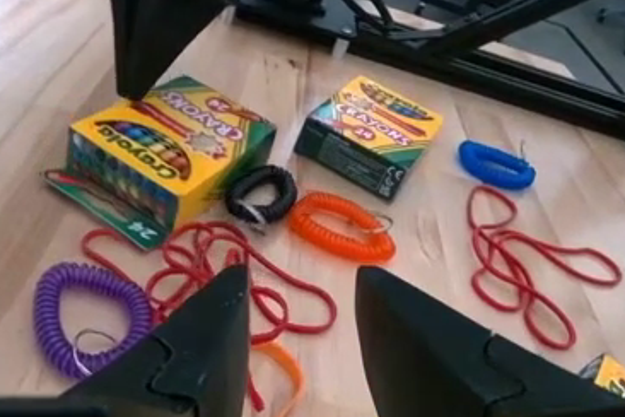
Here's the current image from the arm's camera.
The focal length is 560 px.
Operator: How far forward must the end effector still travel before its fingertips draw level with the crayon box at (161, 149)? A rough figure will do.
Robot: 17 cm
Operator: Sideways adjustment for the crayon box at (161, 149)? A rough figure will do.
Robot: 6 cm left
